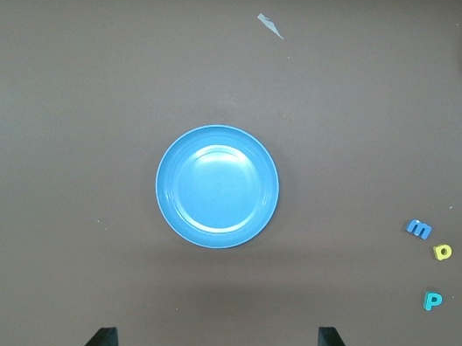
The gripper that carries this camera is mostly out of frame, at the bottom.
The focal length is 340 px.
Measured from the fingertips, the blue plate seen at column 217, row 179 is 41.0 centimeters away.
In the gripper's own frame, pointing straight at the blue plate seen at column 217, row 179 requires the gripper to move up.
